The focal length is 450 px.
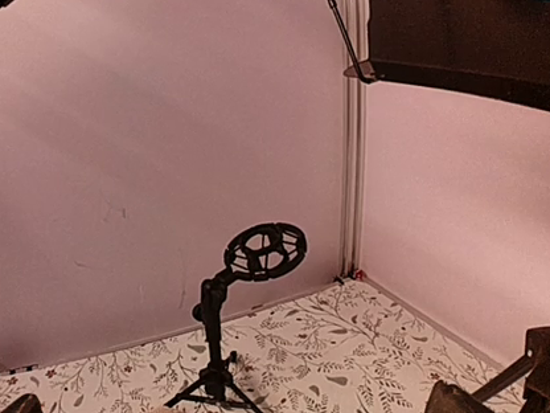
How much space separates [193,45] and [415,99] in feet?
1.203

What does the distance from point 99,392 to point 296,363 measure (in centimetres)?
29.1

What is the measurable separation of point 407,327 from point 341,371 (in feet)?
0.524

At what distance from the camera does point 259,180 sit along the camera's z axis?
79.1 centimetres

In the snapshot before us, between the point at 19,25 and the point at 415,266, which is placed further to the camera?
the point at 415,266

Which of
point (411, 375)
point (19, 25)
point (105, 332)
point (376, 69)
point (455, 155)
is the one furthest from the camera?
point (105, 332)

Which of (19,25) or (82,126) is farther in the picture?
(82,126)

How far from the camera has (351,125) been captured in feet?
2.744

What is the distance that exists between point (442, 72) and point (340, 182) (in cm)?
63.3

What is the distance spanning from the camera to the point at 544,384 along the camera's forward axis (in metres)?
0.209

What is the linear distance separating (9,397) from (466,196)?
2.437 feet

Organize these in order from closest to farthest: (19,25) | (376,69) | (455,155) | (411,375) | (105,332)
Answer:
(376,69) → (19,25) → (411,375) → (455,155) → (105,332)

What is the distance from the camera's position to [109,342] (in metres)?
0.742

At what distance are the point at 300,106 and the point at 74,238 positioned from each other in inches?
17.55

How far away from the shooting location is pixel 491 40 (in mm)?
211

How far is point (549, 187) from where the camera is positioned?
517 mm

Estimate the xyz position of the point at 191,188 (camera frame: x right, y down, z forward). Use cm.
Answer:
(-13.8, -2.9, 73.2)

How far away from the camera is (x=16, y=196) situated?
1.953ft

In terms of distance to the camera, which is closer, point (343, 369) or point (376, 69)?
point (376, 69)

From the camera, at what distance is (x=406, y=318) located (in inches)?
29.39

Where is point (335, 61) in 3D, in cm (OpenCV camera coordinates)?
(11.3, -26.3, 79.3)

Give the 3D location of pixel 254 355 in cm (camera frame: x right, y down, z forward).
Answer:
(-2.9, 22.8, 66.7)

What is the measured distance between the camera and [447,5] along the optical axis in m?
0.238
